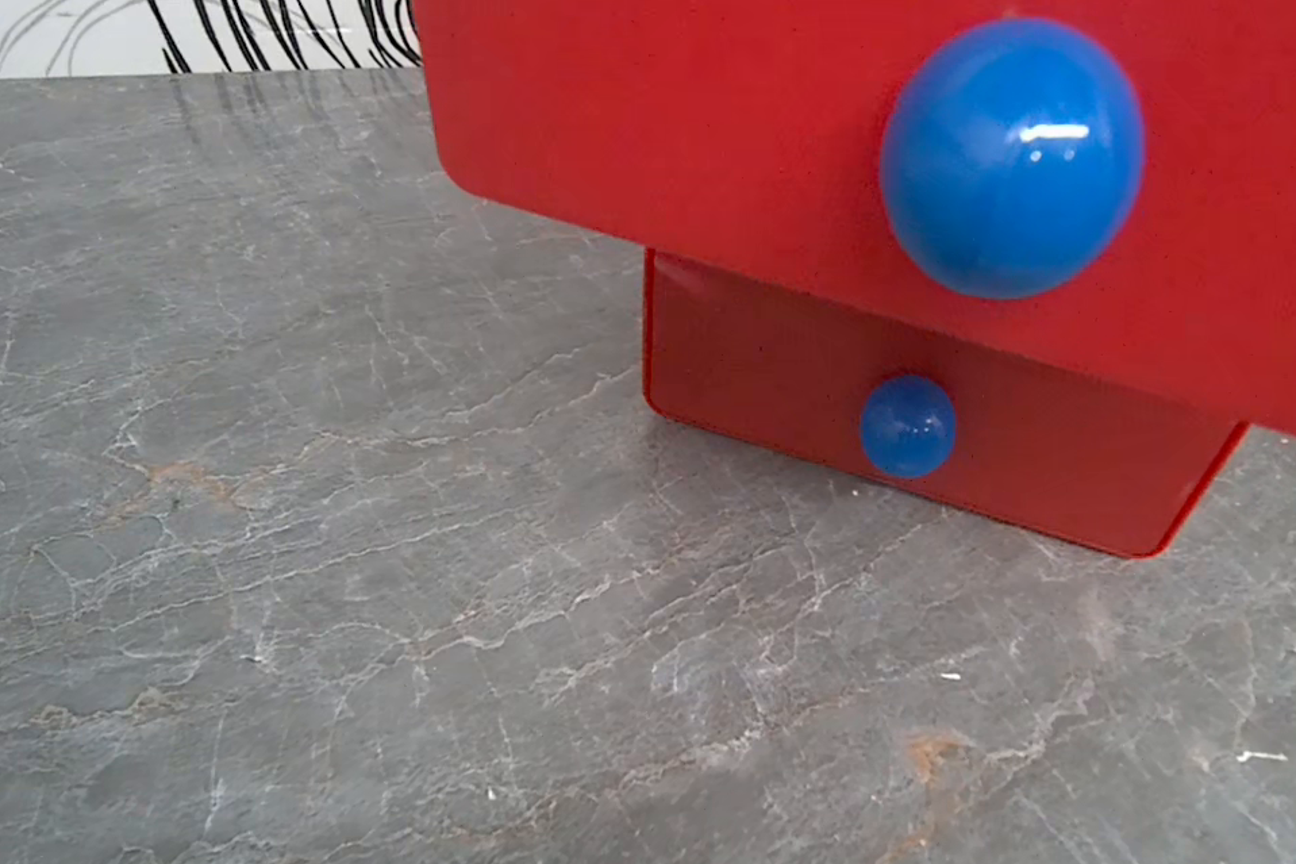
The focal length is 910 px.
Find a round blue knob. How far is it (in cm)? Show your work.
Location: (1015, 137)
Opposite edges: (921, 68), (1103, 249)
Size in pixels = √((1103 − 921)² + (249 − 68)²) = 257 px
Real size ≈ 2.9 cm
Distance = focal length × real size ÷ size in pixels = 910 × 2.9 ÷ 257 = 10.3 cm
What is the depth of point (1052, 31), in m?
0.106
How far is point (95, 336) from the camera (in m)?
0.344
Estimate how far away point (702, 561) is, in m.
0.297
